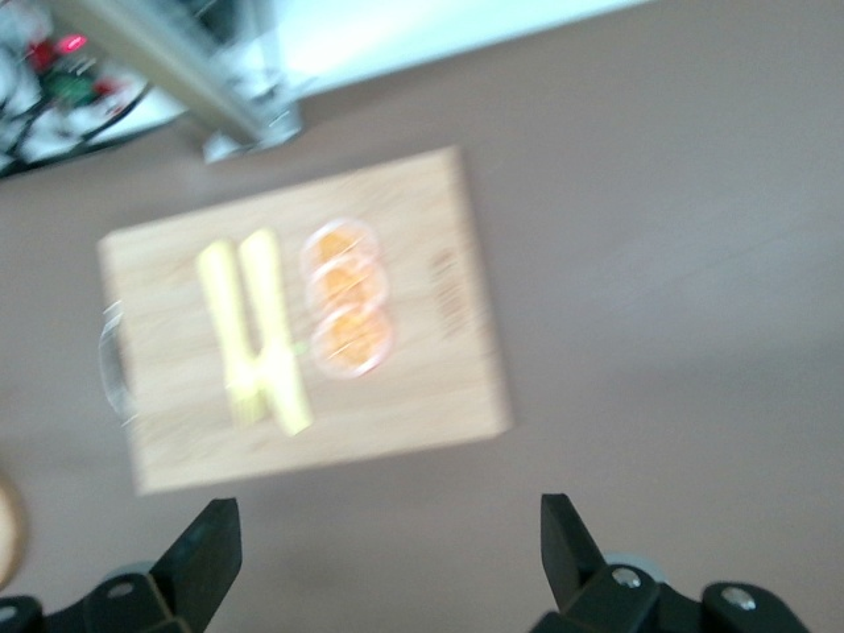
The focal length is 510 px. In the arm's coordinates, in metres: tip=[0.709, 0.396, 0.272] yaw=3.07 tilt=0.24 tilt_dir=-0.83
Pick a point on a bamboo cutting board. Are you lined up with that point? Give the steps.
Bamboo cutting board: at (435, 394)
Spot straight below the gripper: (465, 403)
Offset right in the image ≈ -0.025 m
Offset up in the image ≈ 0.007 m
Image right, in the arm's axes = (cos(yaw), sin(yaw)) = (cos(3.07), sin(3.07)) = (-0.997, 0.072)
Image up, in the arm's axes = (-sin(yaw), cos(yaw)) = (-0.072, -0.997)
Move = offset right · image right + offset up · image up = -0.025 · (-0.997, 0.072) + 0.007 · (-0.072, -0.997) = (0.024, -0.009) m
Goal = tip + move = (0.709, 0.396) + (0.024, -0.009) = (0.733, 0.387) m
Distance to move = √(0.024² + (-0.009)²) = 0.026 m
Lined up (within 0.02 m)? 0.026 ≥ 0.02, so no
